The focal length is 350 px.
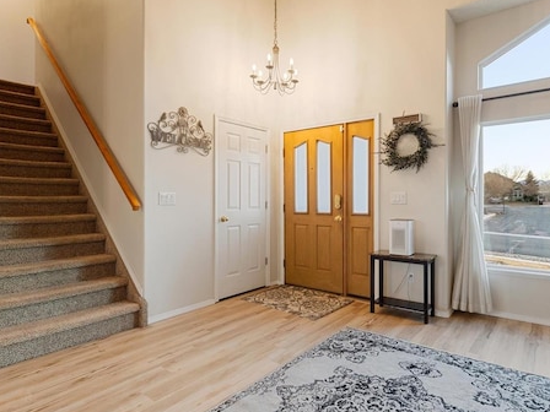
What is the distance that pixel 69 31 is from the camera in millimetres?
4627

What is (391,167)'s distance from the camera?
3.85 meters

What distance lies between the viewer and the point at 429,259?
3.34m

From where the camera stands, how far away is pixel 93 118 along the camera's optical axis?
13.9ft

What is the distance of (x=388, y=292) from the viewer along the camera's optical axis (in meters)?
3.91

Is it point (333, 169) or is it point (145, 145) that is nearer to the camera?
point (145, 145)

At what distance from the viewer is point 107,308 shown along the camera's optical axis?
11.1 ft

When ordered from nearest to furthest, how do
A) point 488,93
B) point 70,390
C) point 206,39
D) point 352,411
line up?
1. point 352,411
2. point 70,390
3. point 488,93
4. point 206,39

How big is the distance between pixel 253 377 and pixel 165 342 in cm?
103

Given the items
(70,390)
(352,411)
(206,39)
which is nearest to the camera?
(352,411)

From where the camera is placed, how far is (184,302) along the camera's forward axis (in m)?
3.91

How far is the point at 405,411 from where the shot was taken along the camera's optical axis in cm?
194

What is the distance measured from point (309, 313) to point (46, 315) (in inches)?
93.3

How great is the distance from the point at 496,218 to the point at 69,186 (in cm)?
486

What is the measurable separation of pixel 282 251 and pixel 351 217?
1216mm

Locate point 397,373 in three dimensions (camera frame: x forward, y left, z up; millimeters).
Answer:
(2371, -862, -1175)

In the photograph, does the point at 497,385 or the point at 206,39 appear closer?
the point at 497,385

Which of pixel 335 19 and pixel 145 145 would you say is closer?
pixel 145 145

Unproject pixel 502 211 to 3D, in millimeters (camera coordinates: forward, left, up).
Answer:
(3490, -2425, -59)

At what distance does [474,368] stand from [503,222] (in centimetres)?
180

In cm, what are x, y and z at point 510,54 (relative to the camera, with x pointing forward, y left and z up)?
(342, -245, 158)

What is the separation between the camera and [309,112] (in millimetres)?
4610

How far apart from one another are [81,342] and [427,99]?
3.98m
